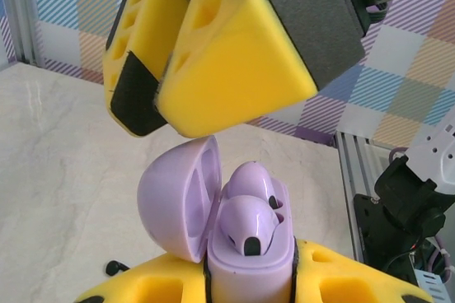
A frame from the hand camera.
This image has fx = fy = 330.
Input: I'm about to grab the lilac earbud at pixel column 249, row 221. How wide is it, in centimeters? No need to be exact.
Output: 1 centimeter
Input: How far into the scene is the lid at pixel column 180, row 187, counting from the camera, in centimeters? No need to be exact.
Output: 7 centimeters
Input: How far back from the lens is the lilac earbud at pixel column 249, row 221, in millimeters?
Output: 68 millimeters
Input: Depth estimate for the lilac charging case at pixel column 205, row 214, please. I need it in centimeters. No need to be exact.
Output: 8 centimeters
